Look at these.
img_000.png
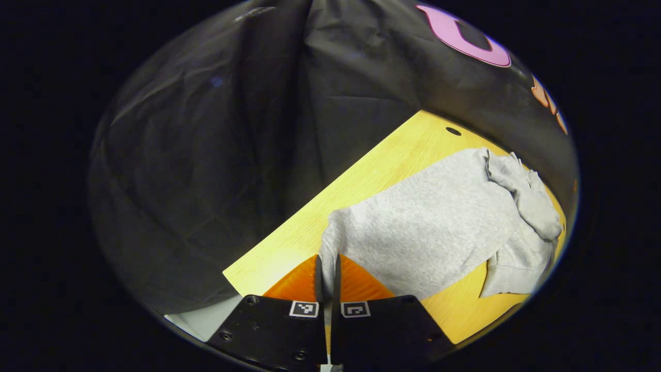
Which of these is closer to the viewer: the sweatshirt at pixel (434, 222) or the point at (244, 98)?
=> The sweatshirt at pixel (434, 222).
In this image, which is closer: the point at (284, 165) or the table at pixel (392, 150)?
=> The table at pixel (392, 150).
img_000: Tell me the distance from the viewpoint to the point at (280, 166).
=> ~54.8 cm.
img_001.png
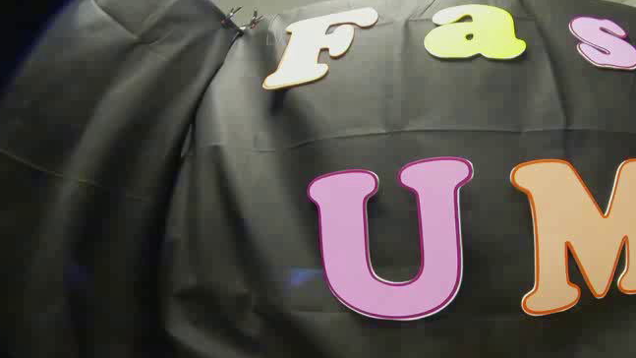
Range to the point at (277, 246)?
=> ~64.2 cm.
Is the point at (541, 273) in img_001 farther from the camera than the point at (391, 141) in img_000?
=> Yes.
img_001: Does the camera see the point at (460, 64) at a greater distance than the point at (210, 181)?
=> No.
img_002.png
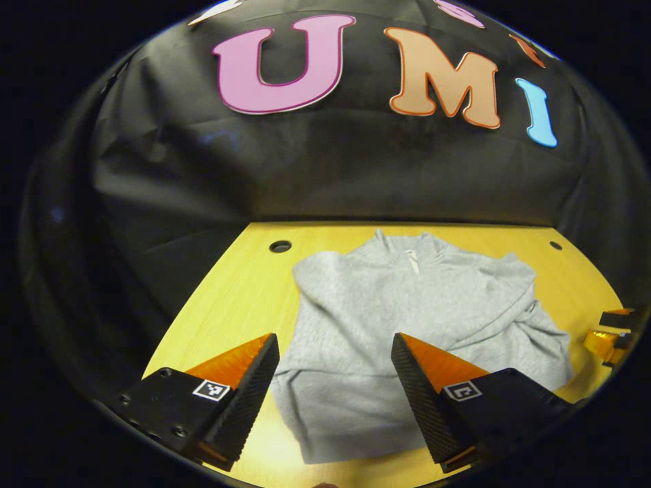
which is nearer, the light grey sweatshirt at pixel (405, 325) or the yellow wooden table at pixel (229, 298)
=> The light grey sweatshirt.
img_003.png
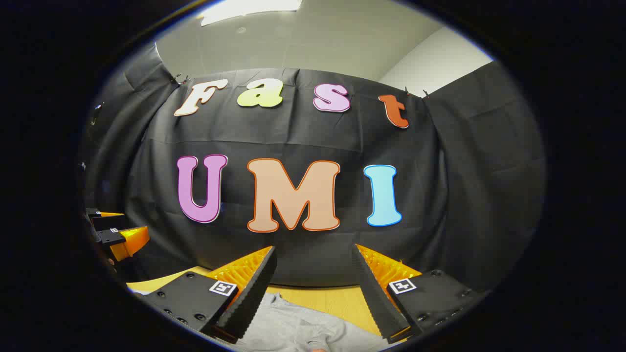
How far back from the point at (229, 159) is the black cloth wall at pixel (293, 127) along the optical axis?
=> ~10.1 cm.
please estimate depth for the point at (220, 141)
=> ~59.5 cm.
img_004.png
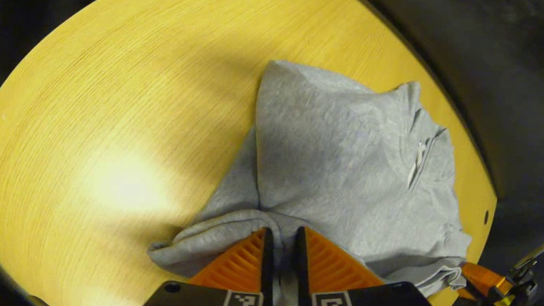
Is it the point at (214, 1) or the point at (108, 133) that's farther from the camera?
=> The point at (214, 1).
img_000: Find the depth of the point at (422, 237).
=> ~14.2 cm.
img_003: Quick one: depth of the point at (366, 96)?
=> ~83.7 cm.
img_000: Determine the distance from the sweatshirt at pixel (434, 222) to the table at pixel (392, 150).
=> ~17.9 cm.
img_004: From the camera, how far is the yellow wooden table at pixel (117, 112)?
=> ~14.5 cm.
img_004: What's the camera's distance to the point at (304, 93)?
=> ~15.5 cm.
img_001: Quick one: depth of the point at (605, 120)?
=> ~43.4 cm.
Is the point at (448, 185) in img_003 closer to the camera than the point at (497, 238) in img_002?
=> No.
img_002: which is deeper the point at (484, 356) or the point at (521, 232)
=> The point at (521, 232).
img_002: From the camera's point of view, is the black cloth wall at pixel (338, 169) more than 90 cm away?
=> No.
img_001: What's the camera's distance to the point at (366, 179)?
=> ~59.2 cm.
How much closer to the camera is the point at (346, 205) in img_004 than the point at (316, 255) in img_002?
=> 15.2 cm.
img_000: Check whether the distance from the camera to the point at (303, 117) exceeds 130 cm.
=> No.
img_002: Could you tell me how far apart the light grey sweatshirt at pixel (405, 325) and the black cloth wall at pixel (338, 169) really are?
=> ~38.7 cm.
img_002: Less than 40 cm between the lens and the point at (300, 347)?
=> Yes.
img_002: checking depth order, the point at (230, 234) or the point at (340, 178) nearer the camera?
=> The point at (340, 178).
